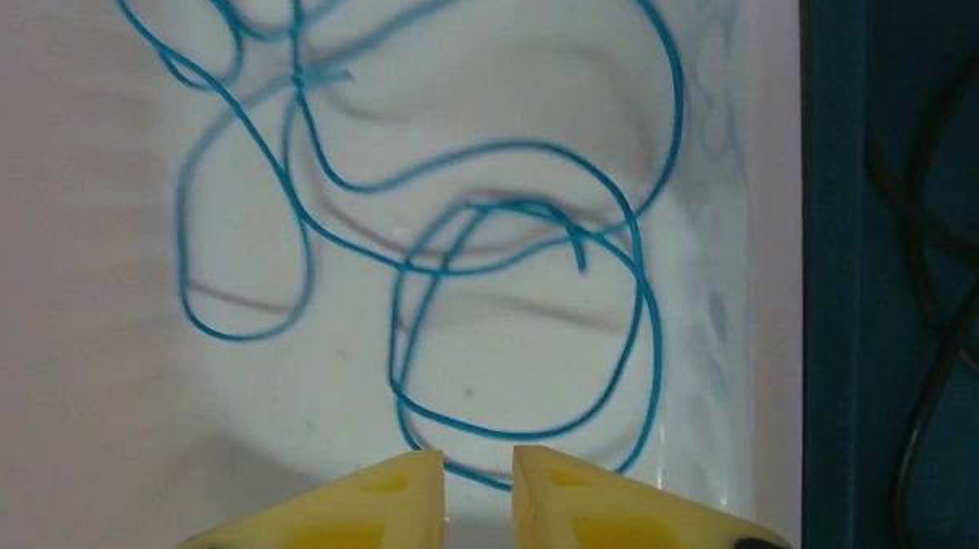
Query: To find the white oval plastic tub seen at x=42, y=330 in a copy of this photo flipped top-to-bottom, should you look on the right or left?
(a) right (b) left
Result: b
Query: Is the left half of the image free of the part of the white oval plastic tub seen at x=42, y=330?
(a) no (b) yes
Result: a
